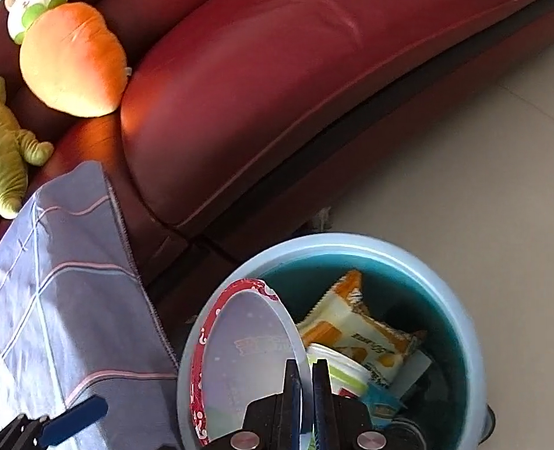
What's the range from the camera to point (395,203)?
~75.3 centimetres.

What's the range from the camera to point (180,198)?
~49.3 centimetres.

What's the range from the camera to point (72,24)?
~63.8 centimetres.

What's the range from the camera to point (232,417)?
~12.0 centimetres.

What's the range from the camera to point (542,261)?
~54.4 centimetres.

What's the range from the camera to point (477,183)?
~68.5 centimetres.

